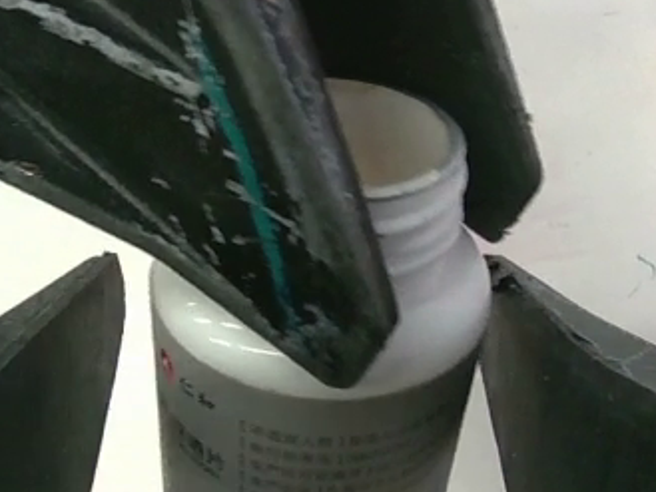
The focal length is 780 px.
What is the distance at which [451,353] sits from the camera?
0.102m

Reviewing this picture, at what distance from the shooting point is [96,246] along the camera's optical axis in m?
0.347

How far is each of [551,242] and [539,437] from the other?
0.220 m

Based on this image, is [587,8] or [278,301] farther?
[587,8]

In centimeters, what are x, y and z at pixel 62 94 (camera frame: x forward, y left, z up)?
(9.2, 3.2, 1.8)

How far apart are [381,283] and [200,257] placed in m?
0.023

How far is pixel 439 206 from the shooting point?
9.6 cm

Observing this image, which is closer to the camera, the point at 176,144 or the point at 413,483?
the point at 176,144

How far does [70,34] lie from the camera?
8.5 centimetres

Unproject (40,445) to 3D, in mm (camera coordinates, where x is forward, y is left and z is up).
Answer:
(99, 36, -25)

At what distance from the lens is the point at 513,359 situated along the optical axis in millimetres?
120

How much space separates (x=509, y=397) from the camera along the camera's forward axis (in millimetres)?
122

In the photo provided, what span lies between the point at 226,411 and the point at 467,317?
0.034 m

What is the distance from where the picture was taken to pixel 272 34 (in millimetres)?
72

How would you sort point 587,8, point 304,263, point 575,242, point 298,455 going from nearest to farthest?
point 304,263 < point 298,455 < point 575,242 < point 587,8

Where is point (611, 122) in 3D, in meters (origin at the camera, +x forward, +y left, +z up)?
(0.332, -0.121, 0.053)

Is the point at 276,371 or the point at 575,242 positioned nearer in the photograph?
the point at 276,371

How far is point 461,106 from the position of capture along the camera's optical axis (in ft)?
0.368

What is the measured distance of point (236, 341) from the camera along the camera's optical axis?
0.099 metres

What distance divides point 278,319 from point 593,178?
0.265 meters

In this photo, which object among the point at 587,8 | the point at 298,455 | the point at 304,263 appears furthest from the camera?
the point at 587,8

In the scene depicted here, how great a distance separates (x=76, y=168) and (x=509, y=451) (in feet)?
0.253

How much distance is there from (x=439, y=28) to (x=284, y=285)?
0.046 m
